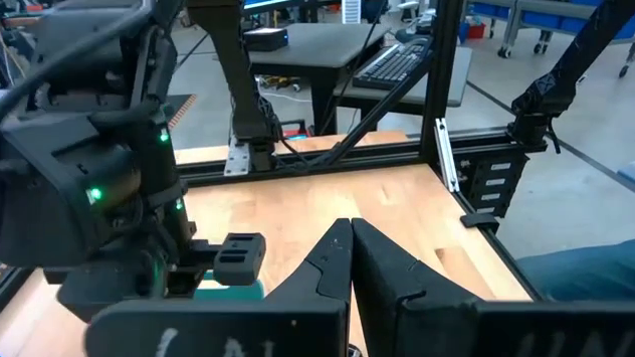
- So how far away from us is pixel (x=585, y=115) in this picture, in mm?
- 3069 mm, roughly.
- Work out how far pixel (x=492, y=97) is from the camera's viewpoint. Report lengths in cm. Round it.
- 359 cm, roughly.
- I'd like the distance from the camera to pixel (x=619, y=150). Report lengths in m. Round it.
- Roughly 2.50 m from the viewpoint.
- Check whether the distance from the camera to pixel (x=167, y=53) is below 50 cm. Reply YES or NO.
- YES
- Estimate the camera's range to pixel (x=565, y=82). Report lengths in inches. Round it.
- 26 in from the camera.
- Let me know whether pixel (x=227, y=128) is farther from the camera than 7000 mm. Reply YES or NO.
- NO
